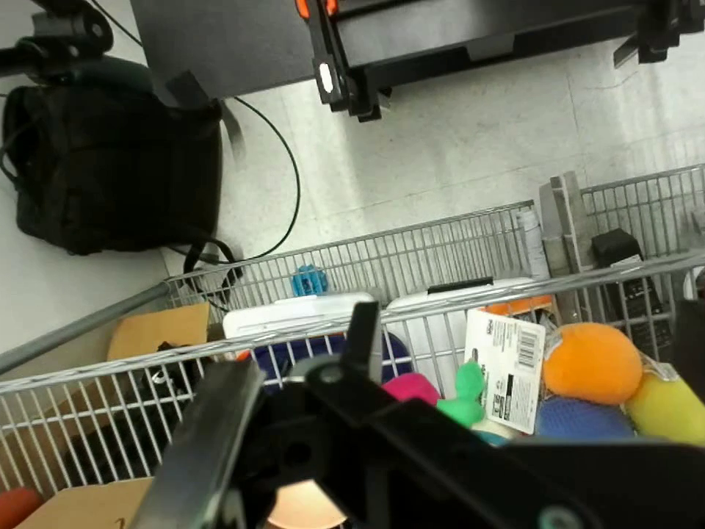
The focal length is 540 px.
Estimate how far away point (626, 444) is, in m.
0.097
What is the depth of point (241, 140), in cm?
124.1
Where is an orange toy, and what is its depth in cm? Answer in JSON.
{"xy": [592, 372], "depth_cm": 44.7}
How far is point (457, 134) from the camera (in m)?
1.184
